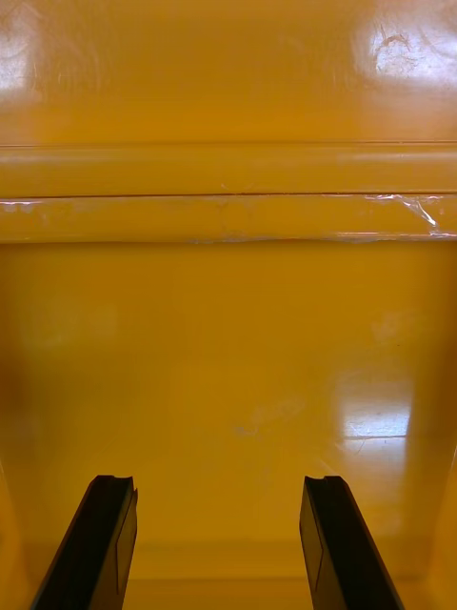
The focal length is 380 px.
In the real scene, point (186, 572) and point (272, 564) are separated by 6.5 cm, point to point.
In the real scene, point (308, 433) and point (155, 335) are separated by 11.5 cm, point to point.
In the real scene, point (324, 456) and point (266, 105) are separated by 20.8 cm, point to point.
